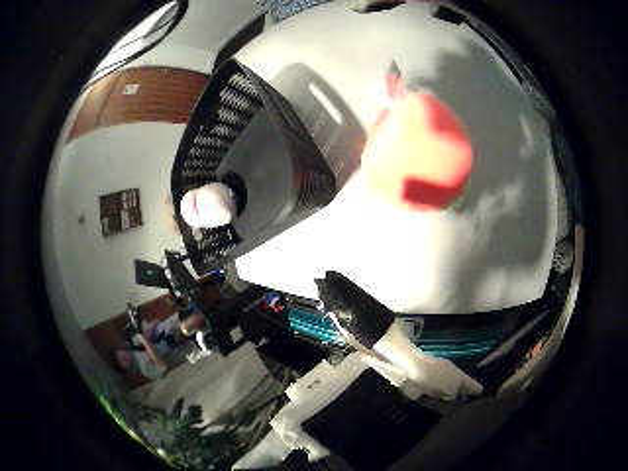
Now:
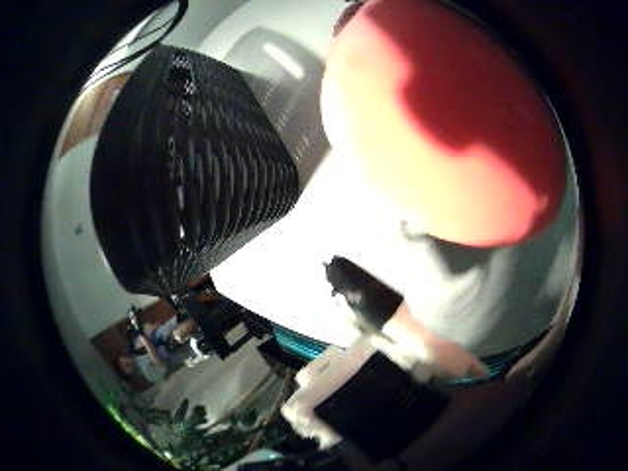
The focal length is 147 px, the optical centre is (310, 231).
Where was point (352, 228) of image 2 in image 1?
[366, 212]
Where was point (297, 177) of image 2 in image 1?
[334, 181]
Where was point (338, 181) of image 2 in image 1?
[359, 186]
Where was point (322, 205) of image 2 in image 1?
[349, 199]
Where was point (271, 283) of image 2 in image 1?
[304, 258]
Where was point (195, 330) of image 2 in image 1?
[203, 323]
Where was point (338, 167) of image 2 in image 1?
[360, 179]
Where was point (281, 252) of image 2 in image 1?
[317, 231]
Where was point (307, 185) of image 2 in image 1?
[340, 187]
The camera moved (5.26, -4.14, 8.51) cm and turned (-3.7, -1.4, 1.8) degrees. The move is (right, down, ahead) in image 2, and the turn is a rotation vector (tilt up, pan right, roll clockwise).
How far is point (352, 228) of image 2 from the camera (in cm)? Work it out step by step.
Match in image 1: (366, 212)
Lens distortion: small
Corrected for the turn = (366, 212) rotated by (3.7, 1.4, -1.8) degrees = (370, 200)
Shift in y = 200 - 228 = -28 px
Pixels from centre = 200 - 231 = -31 px
Depth = (focal length × move down - pixels from centre × move ahead) / shift = (147 × (-4.14) - (-31) × 8.51) / (-28) = (-608.58 - (-263.81)) / (-28) = -344.77 / (-28) = 12.3 cm
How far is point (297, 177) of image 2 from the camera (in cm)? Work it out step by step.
Match in image 1: (334, 181)
Lens distortion: small
Corrected for the turn = (334, 181) rotated by (3.7, 1.4, -1.8) degrees = (337, 169)
Shift in x = 337 - 297 = 40 px
Pixels from centre = 337 - 310 = 27 px
Depth = (focal length × move right - pixels from centre × move ahead) / shift = (147 × 5.26 - 27 × 8.51) / 40 = (773.22 - 229.77) / 40 = 543.45 / 40 = 13.6 cm
